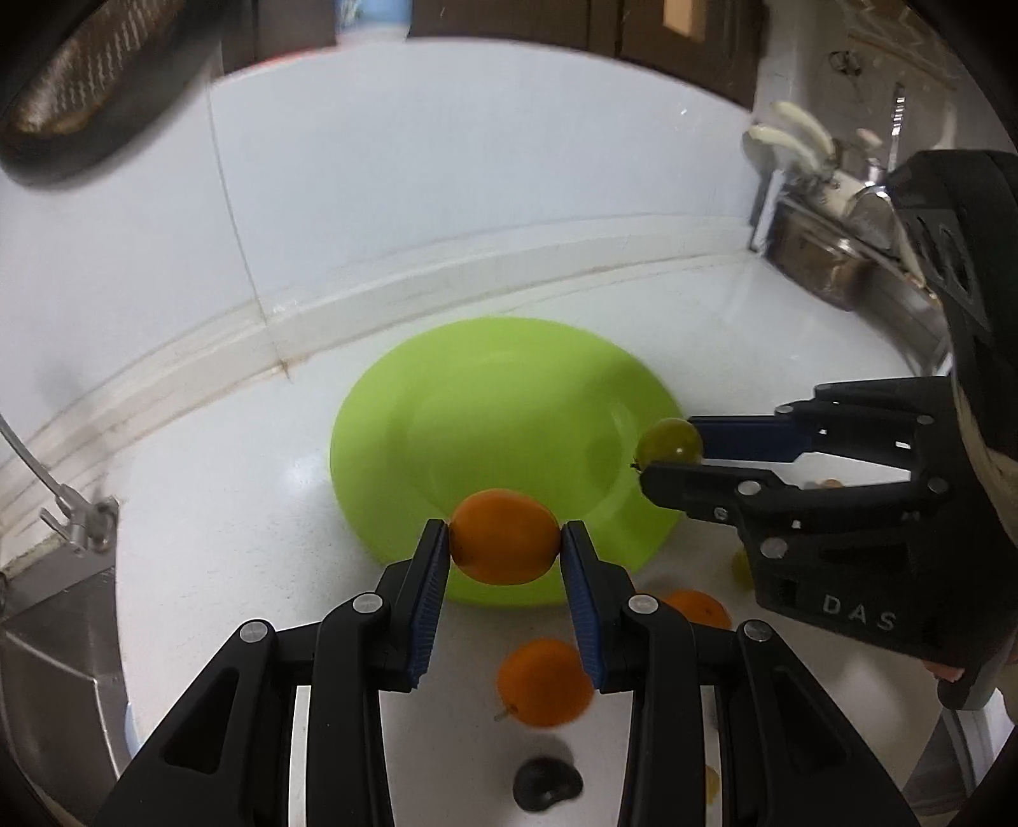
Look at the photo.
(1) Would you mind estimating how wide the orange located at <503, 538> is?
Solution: 3 cm
